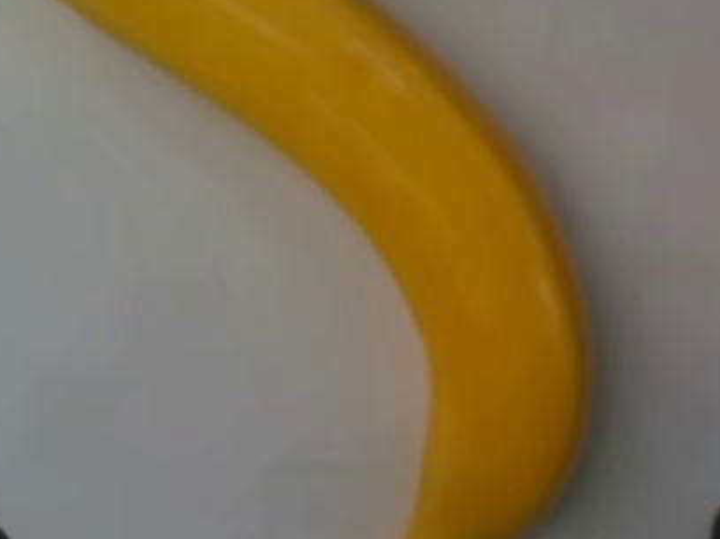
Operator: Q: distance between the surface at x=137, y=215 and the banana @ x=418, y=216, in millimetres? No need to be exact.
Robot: 63mm
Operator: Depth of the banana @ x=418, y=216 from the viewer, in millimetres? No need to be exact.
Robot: 214mm
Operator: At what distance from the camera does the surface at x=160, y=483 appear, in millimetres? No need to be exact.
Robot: 237mm
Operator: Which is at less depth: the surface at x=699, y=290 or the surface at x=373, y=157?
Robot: the surface at x=373, y=157
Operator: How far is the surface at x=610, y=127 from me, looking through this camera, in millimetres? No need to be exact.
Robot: 245mm
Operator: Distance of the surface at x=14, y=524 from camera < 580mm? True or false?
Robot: true
